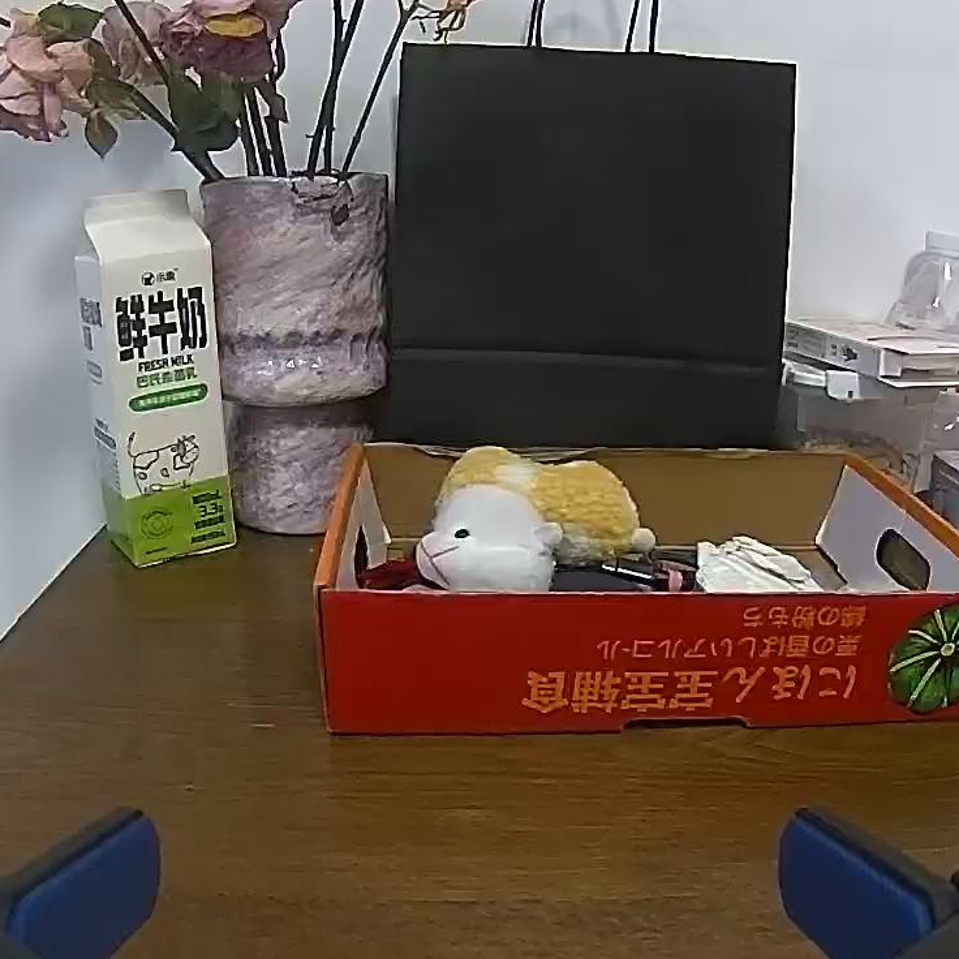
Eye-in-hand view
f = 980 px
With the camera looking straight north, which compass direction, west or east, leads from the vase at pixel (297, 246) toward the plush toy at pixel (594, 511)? East
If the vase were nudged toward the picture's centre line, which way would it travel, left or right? Right
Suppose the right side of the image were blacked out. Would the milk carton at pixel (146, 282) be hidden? No
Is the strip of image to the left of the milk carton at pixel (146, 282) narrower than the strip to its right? Yes
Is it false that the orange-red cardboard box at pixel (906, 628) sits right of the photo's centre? No
